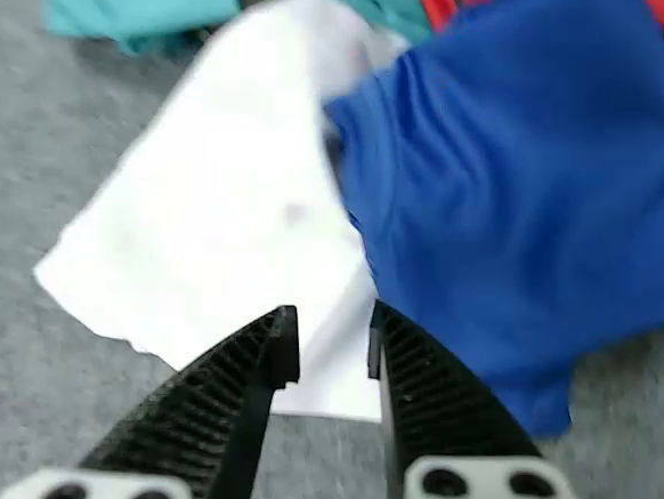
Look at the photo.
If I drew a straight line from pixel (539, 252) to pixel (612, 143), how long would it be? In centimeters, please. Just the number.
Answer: 4.9
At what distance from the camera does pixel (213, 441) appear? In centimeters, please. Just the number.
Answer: 8.5
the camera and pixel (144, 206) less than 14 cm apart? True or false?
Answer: False.
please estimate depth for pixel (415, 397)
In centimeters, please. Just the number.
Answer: 9.6
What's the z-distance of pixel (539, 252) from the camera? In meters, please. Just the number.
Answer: 0.206
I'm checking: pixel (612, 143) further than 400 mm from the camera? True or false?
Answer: False.
